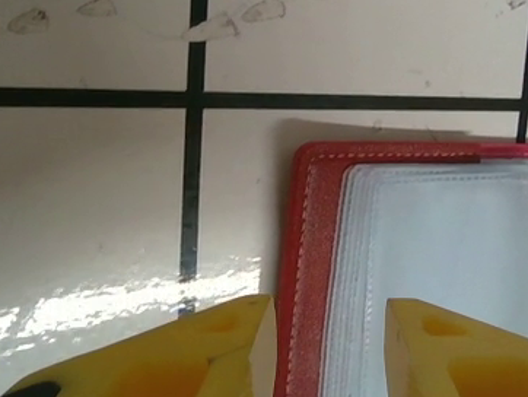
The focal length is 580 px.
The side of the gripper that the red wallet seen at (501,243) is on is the right.
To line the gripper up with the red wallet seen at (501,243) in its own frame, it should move 49 mm to the right and 32 mm down.
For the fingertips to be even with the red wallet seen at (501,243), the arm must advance 61 mm.
